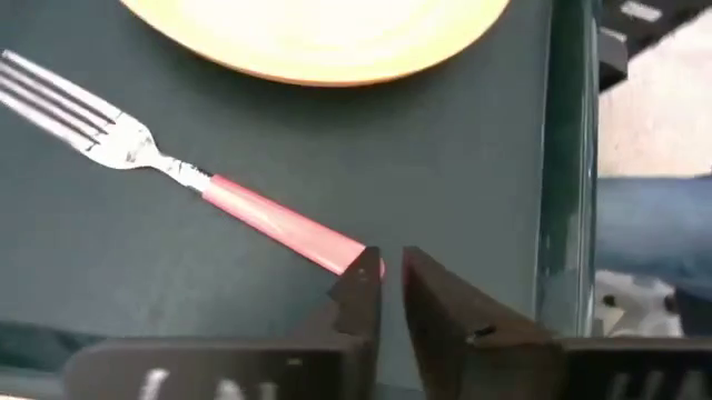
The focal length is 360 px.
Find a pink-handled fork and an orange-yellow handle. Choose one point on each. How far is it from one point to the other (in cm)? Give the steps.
Pink-handled fork: at (105, 133), depth ≈ 17.0 cm
Orange-yellow handle: at (317, 242), depth ≈ 17.2 cm
Gap in the image plane ≈ 11.4 cm
Depth gap = 17.2 - 17.0 = 0.2 cm
Total distance = √(gap in the image plane² + depth gap²) = √(11.4² + 0.2²) = 11.4 cm
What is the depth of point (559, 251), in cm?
19.6
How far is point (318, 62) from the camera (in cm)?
17.7
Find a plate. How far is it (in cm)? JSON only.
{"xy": [303, 42], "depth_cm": 19.6}
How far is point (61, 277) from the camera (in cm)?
15.6
